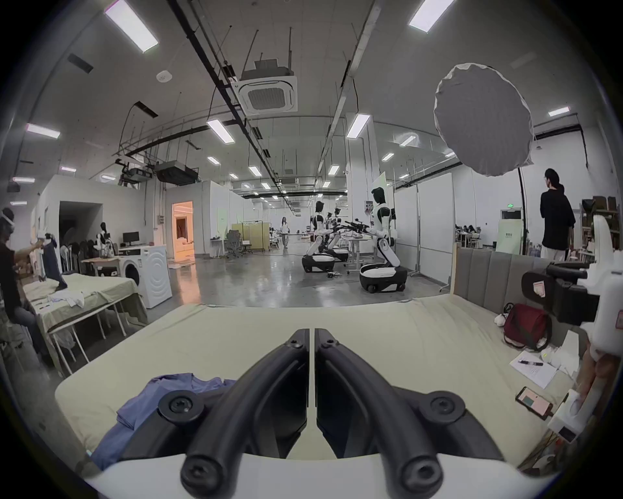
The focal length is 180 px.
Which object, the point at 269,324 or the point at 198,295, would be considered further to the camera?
the point at 198,295

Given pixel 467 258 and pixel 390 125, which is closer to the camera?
pixel 467 258

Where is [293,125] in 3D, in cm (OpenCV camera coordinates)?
(-69.5, -480.1, 605.6)

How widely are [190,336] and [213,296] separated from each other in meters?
2.187

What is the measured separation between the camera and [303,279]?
362.1 cm

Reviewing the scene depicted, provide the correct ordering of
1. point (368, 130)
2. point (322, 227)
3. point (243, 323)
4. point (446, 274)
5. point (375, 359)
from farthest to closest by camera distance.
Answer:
1. point (368, 130)
2. point (322, 227)
3. point (446, 274)
4. point (243, 323)
5. point (375, 359)

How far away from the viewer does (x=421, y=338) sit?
26.40 inches

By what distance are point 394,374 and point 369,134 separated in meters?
7.124

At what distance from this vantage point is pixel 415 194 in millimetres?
3186

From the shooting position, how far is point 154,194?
5.374 meters

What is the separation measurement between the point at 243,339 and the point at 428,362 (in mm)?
776

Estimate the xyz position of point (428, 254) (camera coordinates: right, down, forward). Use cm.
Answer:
(211.2, 7.4, 291.8)

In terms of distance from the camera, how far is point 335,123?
4.665 meters

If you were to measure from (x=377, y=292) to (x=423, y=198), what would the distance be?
6.451ft

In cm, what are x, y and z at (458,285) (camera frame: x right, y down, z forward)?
(106.2, 25.5, 104.5)

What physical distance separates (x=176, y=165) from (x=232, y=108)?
11.105ft

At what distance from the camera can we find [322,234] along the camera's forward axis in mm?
3899

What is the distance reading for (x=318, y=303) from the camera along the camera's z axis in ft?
7.751

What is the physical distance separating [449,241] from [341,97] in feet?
13.194

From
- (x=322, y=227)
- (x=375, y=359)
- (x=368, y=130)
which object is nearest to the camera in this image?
(x=375, y=359)

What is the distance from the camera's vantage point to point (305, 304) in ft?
7.737

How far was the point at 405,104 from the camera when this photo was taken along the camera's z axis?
13.962 feet
